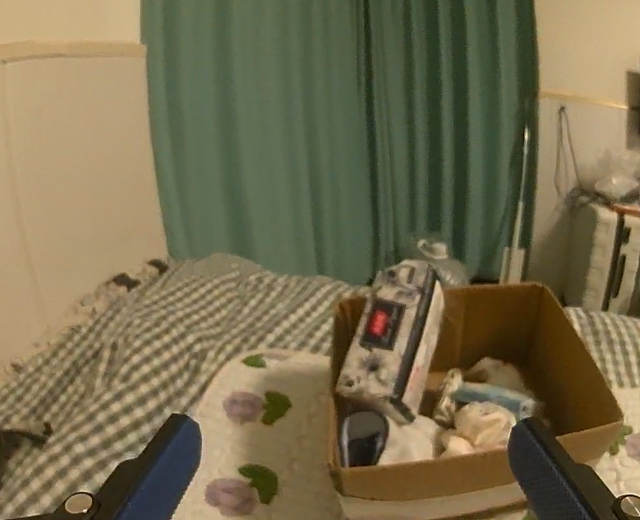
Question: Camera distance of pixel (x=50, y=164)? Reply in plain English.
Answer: From the viewpoint of this photo, pixel (x=50, y=164) is 55.4 centimeters away.

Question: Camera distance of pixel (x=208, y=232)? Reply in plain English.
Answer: From the viewpoint of this photo, pixel (x=208, y=232) is 108.3 centimeters away.

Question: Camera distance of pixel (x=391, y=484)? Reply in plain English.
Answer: From the viewpoint of this photo, pixel (x=391, y=484) is 22.8 centimeters away.

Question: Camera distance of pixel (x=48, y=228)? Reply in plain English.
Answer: From the viewpoint of this photo, pixel (x=48, y=228) is 56.5 centimeters away.

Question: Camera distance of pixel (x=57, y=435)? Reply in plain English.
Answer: From the viewpoint of this photo, pixel (x=57, y=435) is 31.4 centimeters away.

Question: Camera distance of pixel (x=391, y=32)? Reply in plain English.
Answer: From the viewpoint of this photo, pixel (x=391, y=32) is 198.0 centimeters away.

